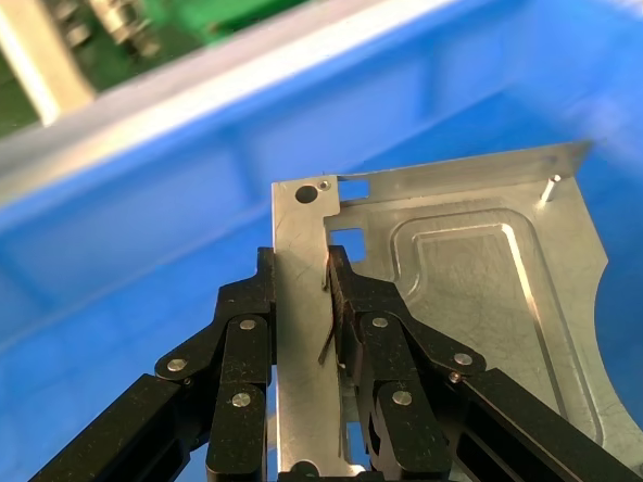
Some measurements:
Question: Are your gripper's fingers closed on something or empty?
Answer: They are closed on a thin part.

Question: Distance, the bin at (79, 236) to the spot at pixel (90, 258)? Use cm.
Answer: approx. 1.9 centimetres

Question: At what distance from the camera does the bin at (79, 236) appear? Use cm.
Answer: approx. 23.7 centimetres

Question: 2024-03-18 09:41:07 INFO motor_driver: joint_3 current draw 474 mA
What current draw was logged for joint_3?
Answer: 474 mA

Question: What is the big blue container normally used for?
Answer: Storing or carrying parts

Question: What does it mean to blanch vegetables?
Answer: Boil briefly, then cool in ice water

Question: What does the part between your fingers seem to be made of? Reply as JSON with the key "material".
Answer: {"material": "metal"}

